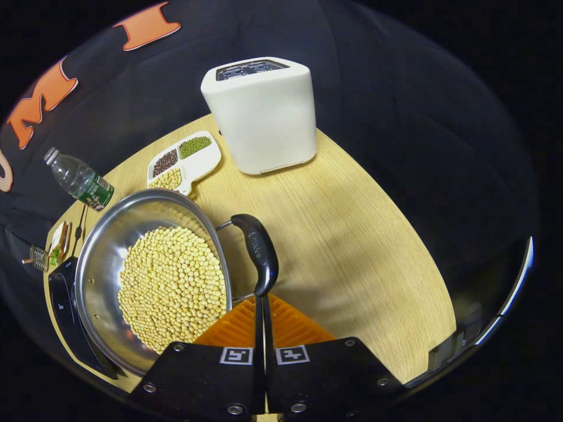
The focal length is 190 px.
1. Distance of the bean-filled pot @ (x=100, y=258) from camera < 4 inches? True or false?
false
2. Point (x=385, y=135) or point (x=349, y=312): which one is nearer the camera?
point (x=349, y=312)
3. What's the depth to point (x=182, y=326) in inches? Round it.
~6 inches
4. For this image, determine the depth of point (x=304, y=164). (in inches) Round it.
~10 inches
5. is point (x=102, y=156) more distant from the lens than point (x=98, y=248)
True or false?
true
